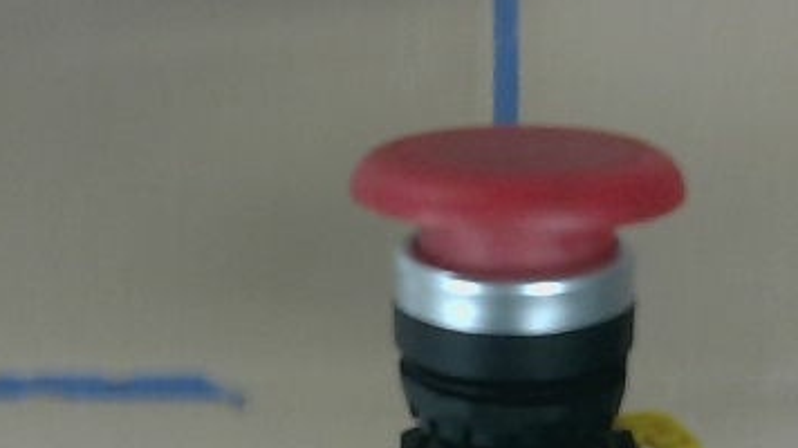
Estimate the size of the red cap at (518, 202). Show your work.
Actual span ≈ 3.9 cm
Endpoints: (359, 202), (680, 202)
Apparent span = 680 - 359 = 321 px
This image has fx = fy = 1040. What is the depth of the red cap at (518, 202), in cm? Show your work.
Depth = focal length * actual span / apparent span = 1040 * 3.9 / 321 = 12.6 cm
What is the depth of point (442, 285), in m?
0.121
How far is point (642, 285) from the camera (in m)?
0.386
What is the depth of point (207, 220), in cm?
41.1
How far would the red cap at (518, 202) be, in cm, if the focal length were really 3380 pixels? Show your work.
Depth = focal length * actual span / apparent span = 3380 * 3.9 / 321 = 41.1 cm
